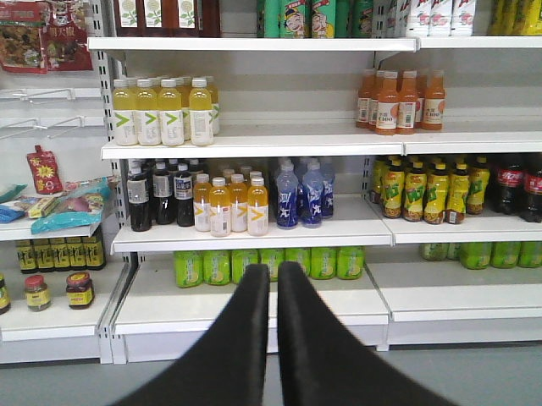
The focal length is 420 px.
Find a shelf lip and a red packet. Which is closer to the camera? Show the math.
Shelf lip: pixel (106, 44), depth ≈ 109.9 cm
Red packet: pixel (42, 161), depth ≈ 149.9 cm
Compare the depths: 109.9 < 149.9
Closer: shelf lip
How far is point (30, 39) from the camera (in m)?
1.36
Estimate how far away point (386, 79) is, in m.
1.32
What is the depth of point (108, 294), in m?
1.46
